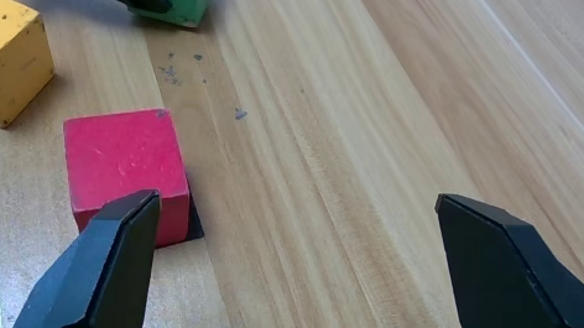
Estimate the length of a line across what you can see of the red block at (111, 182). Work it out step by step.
Real span ~ 3.9 cm
Edges: (69, 188), (184, 174)
Apparent span = sqrt((184 - 69)**2 + (188 - 174)**2) = 116 px
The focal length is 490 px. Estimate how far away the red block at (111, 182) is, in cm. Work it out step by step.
Depth = focal length * real span / apparent span = 490 * 3.9 / 116 = 16.5 cm
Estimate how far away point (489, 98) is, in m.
0.276
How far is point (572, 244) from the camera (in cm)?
23.1
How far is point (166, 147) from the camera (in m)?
0.179
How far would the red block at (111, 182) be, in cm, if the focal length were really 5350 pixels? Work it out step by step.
Depth = focal length * real span / apparent span = 5350 * 3.9 / 116 = 179.9 cm
